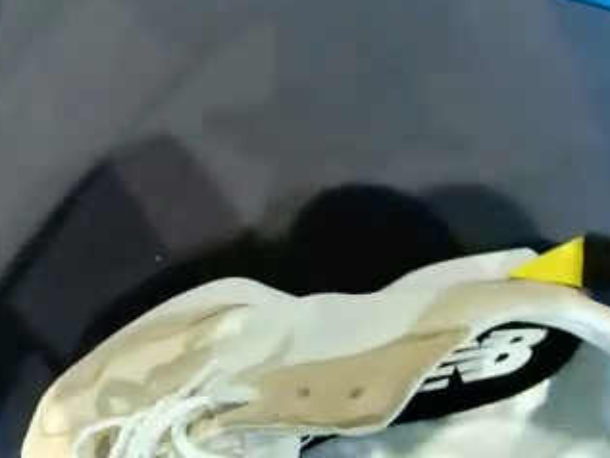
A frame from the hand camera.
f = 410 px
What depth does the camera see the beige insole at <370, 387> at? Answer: 9.5 centimetres.
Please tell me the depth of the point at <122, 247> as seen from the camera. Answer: 20.3 centimetres.
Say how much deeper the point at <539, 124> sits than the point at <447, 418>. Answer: 4.7 centimetres.
